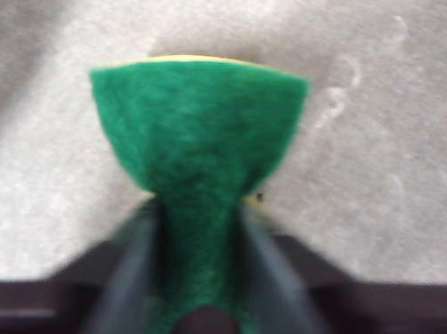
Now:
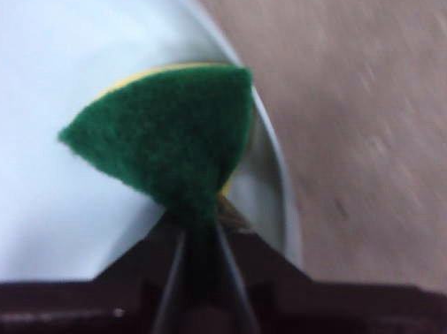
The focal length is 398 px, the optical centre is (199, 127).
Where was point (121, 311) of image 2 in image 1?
on the gripper
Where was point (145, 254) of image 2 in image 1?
on the gripper
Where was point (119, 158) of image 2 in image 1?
moved
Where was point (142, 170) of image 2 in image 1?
moved
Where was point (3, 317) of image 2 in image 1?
on the gripper
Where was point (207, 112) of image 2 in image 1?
moved
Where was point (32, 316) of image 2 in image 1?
on the gripper
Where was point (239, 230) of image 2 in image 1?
on the gripper
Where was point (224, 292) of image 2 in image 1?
on the gripper
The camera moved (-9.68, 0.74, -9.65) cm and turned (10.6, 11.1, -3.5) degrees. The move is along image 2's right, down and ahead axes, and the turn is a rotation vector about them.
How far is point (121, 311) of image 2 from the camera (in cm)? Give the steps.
Match in image 1: it moves with the camera, so can't triangulate
Depth ≈ 5.4 cm
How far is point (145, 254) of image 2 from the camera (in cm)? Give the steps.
Match in image 1: it moves with the camera, so can't triangulate
Depth ≈ 9.0 cm
